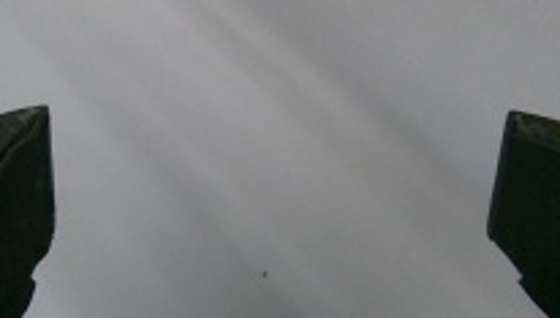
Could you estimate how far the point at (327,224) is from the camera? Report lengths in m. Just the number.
0.172
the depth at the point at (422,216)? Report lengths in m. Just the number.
0.175
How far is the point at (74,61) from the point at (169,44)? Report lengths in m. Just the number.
0.032
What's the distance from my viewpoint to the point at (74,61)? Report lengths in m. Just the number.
0.190
